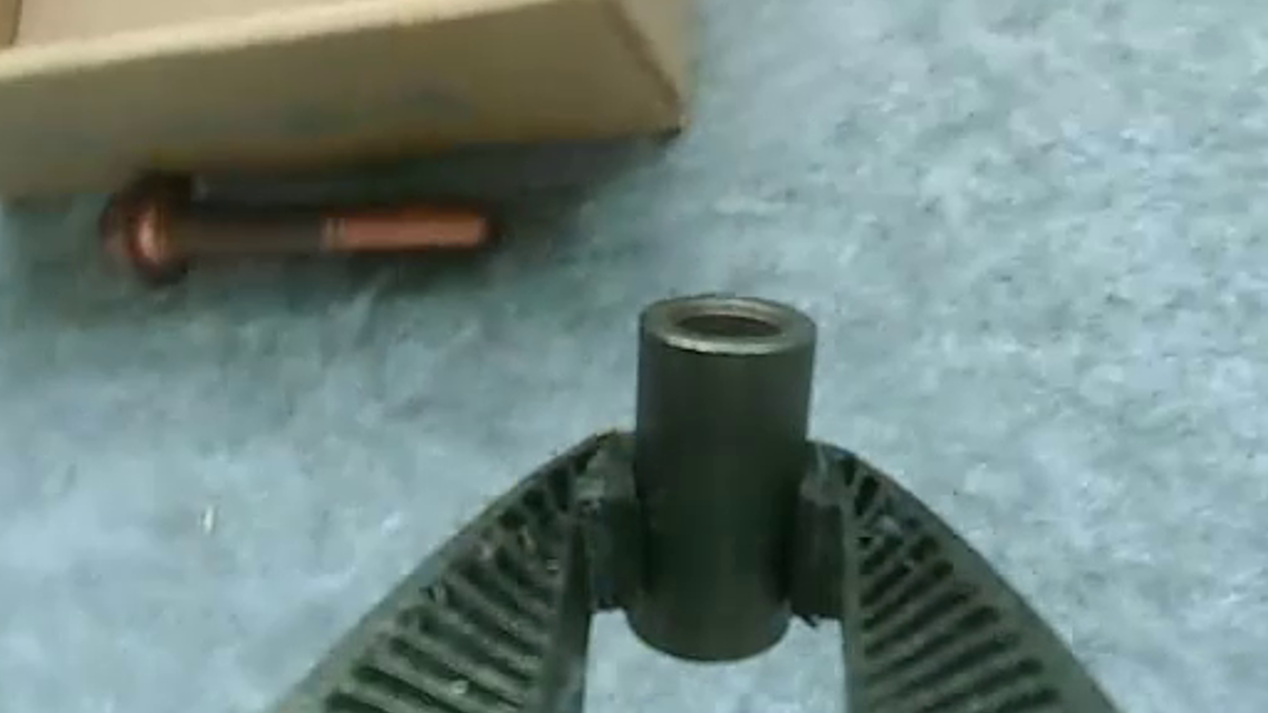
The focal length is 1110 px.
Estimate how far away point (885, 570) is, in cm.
10.3
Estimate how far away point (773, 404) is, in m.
0.111
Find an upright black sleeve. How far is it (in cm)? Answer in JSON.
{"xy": [719, 434], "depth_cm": 11.0}
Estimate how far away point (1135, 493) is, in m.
0.170
